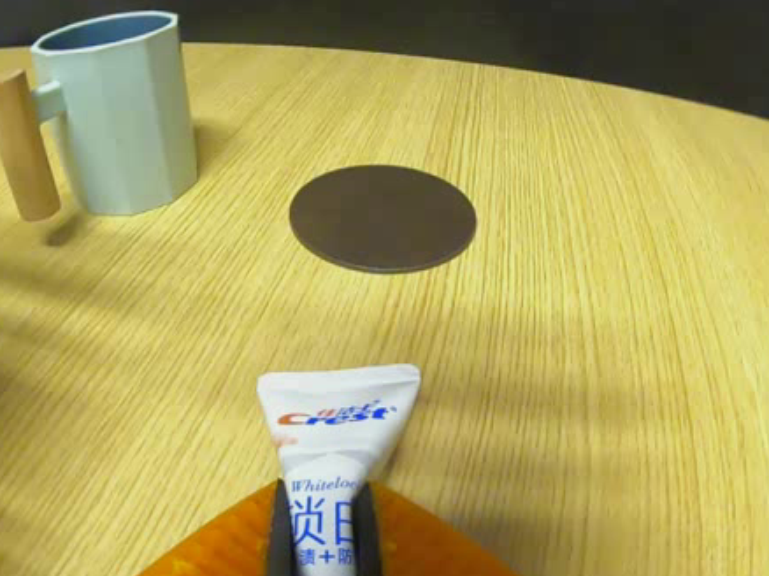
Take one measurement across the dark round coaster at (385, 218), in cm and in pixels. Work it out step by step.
Actual size ~ 9.0 cm
Edge pixels: (290, 219), (476, 219)
Size in the image = 476 - 290 = 186 px
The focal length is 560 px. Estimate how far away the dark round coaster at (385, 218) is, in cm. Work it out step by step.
Distance = focal length * actual size / size in the image = 560 * 9.0 / 186 = 27.1 cm
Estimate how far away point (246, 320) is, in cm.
21.7
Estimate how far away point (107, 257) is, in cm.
25.2
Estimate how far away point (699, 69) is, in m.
0.363
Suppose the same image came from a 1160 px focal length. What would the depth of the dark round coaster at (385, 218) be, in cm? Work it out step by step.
Distance = focal length * actual size / size in the image = 1160 * 9.0 / 186 = 56.1 cm
